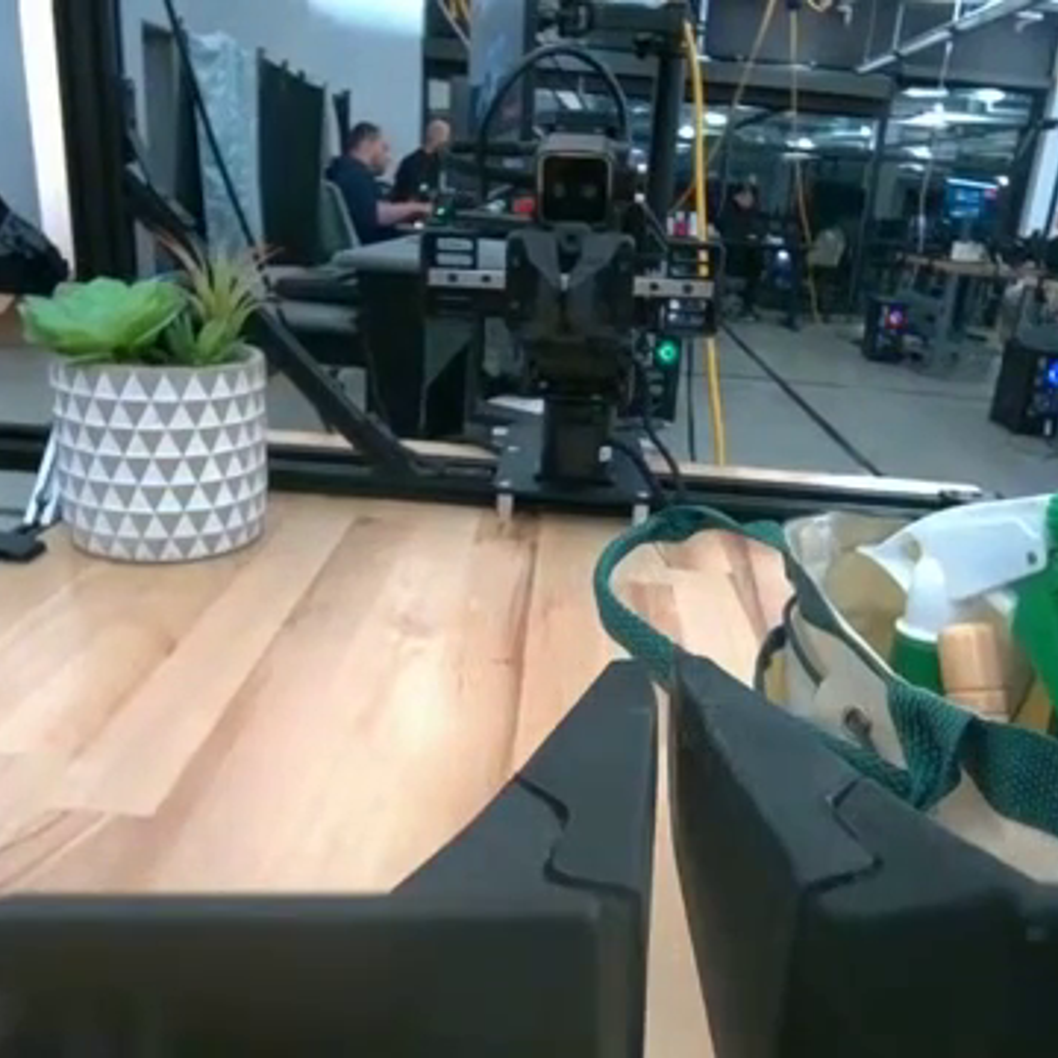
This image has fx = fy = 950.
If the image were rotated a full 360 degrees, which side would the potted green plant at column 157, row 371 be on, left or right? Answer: left
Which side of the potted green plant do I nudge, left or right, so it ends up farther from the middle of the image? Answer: right
